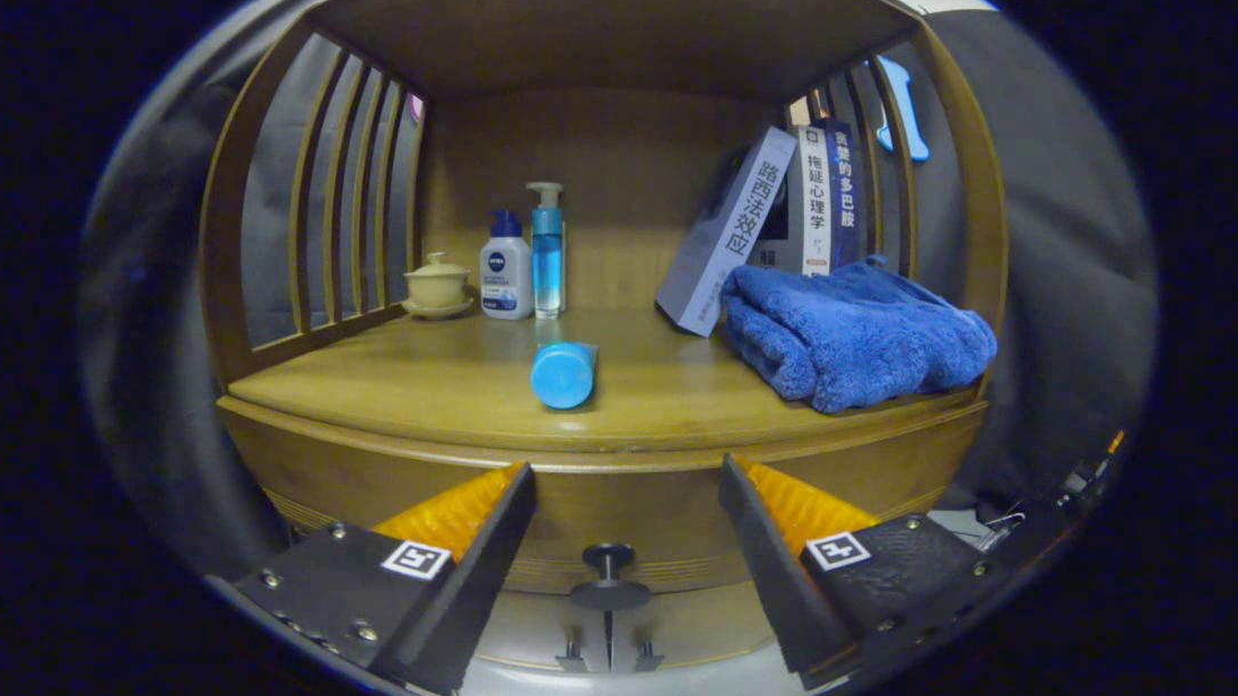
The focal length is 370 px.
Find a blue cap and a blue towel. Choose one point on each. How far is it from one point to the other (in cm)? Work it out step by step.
Blue cap: pixel (565, 359), depth ≈ 18.0 cm
Blue towel: pixel (851, 337), depth ≈ 17.1 cm
Gap across the image ≈ 15.0 cm
Depth gap = 18.0 - 17.1 = 0.9 cm
Total distance = √(gap across the image² + depth gap²) = √(15.0² + 0.9²) = 15.0 cm
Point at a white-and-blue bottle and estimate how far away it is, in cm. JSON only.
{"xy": [545, 216], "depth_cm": 40.3}
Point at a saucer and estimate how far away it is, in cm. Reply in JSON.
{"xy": [444, 312], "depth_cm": 40.1}
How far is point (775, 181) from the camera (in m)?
0.320
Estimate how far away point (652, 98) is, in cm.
44.3
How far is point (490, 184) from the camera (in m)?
0.462
